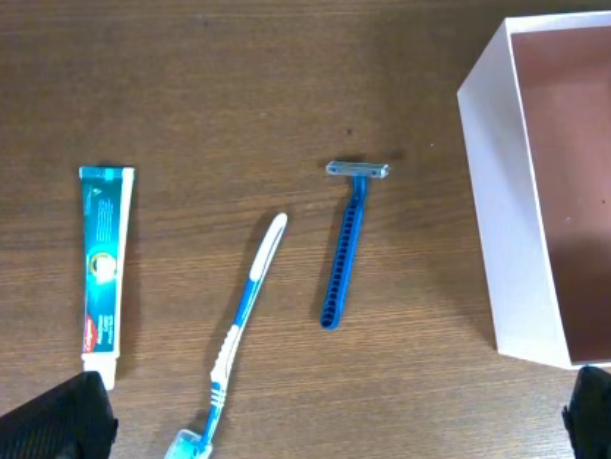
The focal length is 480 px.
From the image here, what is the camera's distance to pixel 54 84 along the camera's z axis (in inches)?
13.92

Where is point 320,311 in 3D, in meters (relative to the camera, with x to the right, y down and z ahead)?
(0.010, 0.055, 0.320)

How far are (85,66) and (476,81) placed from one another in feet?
0.907

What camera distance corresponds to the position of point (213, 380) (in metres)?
0.306

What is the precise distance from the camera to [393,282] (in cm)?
32.2

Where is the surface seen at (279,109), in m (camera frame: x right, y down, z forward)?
(-0.018, -0.087, 0.346)

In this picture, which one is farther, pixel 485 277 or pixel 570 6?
pixel 570 6

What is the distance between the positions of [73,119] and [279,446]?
0.265 m

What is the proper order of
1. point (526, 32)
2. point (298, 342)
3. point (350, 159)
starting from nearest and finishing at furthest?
point (526, 32)
point (298, 342)
point (350, 159)

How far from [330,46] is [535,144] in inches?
6.62

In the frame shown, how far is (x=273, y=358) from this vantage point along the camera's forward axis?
0.316 metres

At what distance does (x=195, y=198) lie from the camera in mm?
336

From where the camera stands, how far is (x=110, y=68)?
35.5 centimetres

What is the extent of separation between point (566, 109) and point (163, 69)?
299mm

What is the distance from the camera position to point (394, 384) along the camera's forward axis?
0.310 m

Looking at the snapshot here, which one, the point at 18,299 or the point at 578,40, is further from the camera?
the point at 18,299

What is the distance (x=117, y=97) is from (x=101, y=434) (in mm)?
303

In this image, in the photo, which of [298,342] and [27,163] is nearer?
[298,342]

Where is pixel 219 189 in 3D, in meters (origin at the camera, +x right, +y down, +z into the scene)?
(-0.059, -0.027, 0.337)

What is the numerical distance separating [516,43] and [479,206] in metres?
0.106

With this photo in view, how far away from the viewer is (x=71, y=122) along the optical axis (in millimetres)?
348

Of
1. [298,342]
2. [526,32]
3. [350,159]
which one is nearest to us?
[526,32]

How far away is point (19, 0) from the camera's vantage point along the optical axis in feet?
1.201
